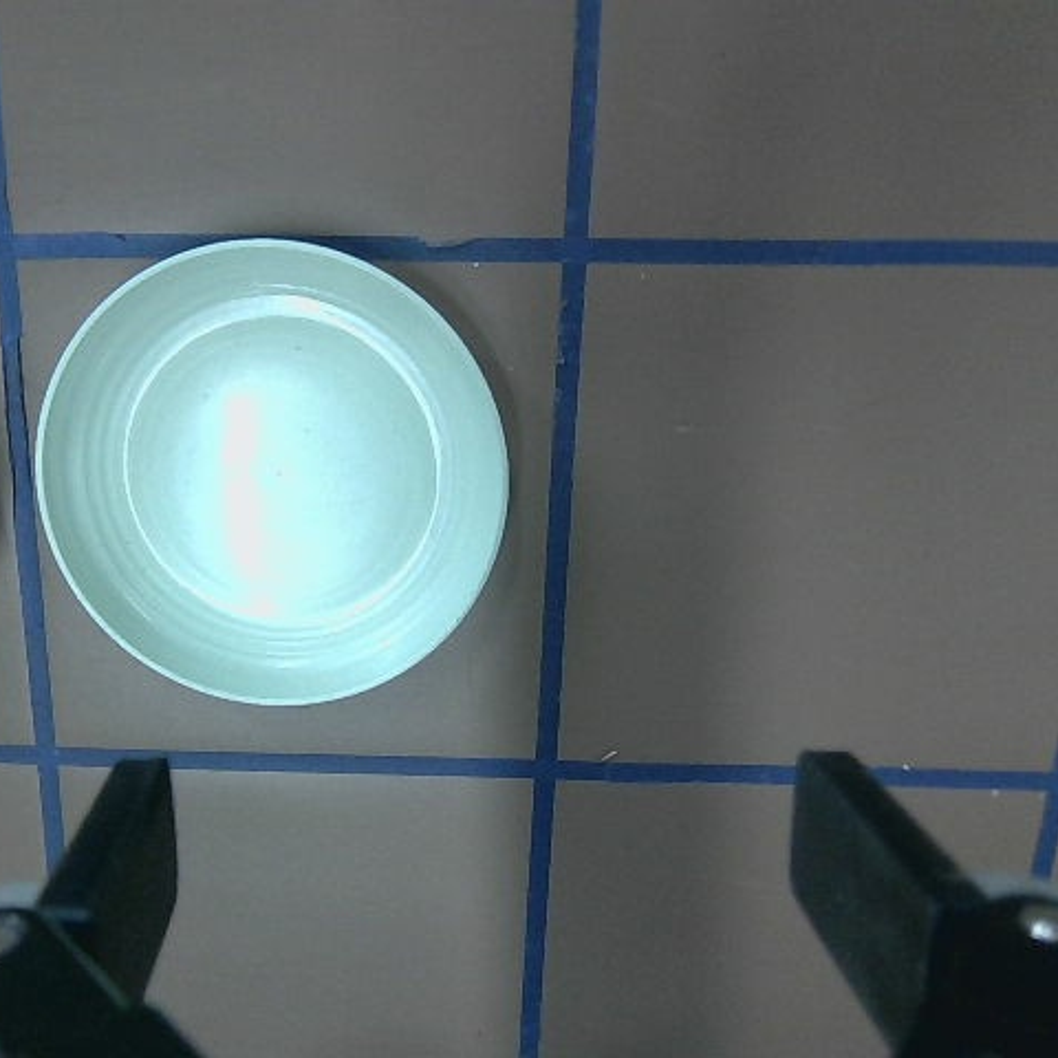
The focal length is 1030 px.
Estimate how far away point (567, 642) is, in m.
0.467
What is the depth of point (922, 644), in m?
0.460
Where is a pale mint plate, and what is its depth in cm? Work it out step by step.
Pixel: (270, 472)
Endpoints: (36, 443), (508, 502)
Size in pixels = √((508 − 36)² + (502 − 443)²) = 476 px
Actual size ≈ 19.7 cm
Distance from the camera = focal length × actual size ÷ size in pixels = 1030 × 19.7 ÷ 476 = 42.6 cm
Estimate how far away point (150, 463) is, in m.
0.445
